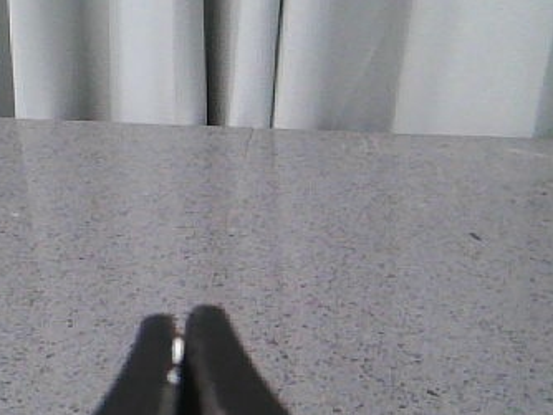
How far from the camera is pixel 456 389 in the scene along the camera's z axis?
416 mm

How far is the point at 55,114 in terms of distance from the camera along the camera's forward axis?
76.0 centimetres

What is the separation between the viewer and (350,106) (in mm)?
732

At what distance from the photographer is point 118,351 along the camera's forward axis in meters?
0.43

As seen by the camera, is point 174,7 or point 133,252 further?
point 174,7

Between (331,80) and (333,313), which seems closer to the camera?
(333,313)

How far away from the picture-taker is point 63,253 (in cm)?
52.4

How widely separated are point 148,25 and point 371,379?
412 mm

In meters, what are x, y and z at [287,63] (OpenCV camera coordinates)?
(0.010, -0.126, 0.709)

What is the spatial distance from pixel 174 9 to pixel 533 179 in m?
0.32

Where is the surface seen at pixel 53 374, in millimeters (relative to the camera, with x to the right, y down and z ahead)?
(-114, 86, 415)

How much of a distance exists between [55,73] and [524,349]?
488 mm

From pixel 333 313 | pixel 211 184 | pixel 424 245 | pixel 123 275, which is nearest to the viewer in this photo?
pixel 333 313

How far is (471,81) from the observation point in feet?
2.33

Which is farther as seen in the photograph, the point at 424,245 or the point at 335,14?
the point at 335,14

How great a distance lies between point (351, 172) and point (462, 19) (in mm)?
165

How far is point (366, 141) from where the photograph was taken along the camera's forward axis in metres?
0.71

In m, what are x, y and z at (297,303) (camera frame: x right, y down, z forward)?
(0.012, 0.055, 0.479)

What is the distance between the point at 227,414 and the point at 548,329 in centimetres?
40.9

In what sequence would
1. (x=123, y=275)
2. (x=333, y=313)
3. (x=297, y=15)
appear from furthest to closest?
(x=297, y=15), (x=123, y=275), (x=333, y=313)

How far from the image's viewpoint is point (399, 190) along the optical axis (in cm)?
61.7

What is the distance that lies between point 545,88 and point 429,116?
9.6cm

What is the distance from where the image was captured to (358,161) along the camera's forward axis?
0.67 metres
